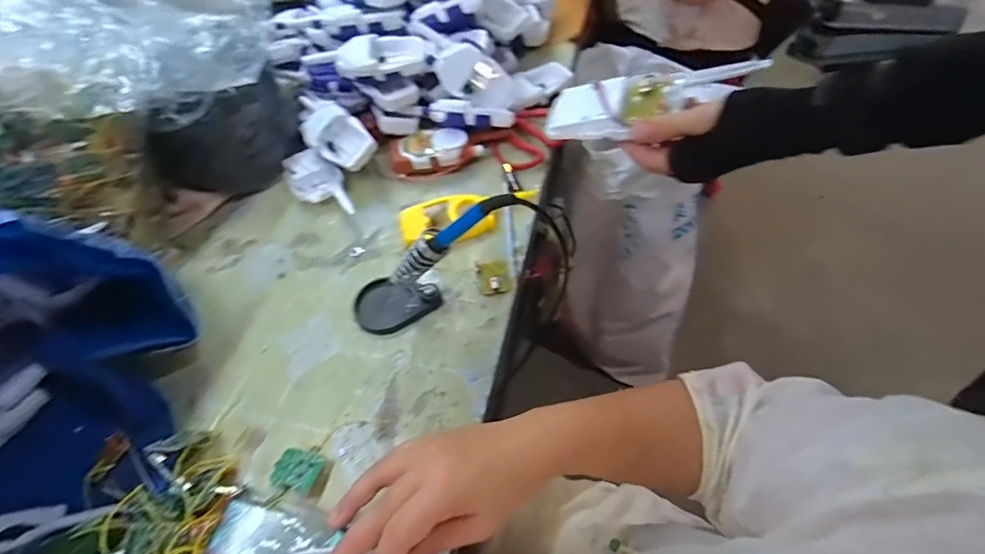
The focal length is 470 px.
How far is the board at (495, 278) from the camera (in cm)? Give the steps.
Edges: (476, 278), (511, 278)
Physical size ≈ 3.8 cm
Apparent size = 511 - 476 = 35 px
Depth = focal length * physical size / apparent size = 470 * 3.8 / 35 = 51.0 cm
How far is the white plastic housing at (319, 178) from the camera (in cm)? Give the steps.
Edges: (284, 160), (355, 213)
Physical size ≈ 11.1 cm
Apparent size = sqrt((355 - 284)^2 + (213 - 160)^2) = 89 px
Depth = focal length * physical size / apparent size = 470 * 11.1 / 89 = 58.6 cm
